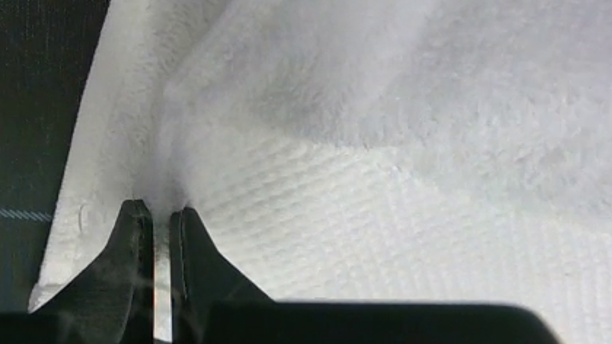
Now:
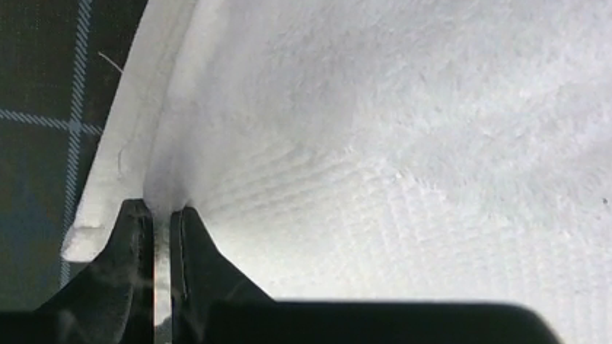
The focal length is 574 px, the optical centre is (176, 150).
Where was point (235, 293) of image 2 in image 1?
on the gripper
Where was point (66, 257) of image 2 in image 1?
out of view
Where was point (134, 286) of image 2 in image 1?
on the gripper
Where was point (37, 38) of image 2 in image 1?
out of view
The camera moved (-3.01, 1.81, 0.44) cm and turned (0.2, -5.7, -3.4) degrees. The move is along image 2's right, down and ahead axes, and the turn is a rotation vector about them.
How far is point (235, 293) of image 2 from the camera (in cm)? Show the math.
Same point in image 1: it moves with the camera, so can't triangulate
Depth ≈ 8.8 cm
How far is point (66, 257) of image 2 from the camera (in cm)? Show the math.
Same point in image 1: out of view, so can't triangulate
Depth ≈ 19.4 cm
